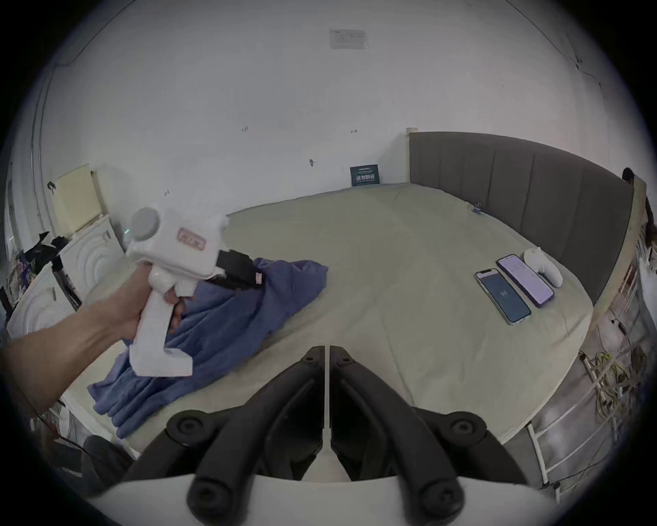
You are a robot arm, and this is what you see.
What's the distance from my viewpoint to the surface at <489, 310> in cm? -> 26.3 cm
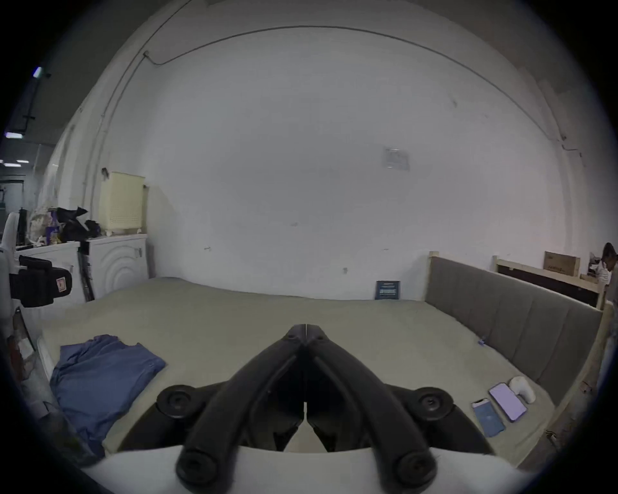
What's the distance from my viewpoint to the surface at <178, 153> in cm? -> 113.5 cm
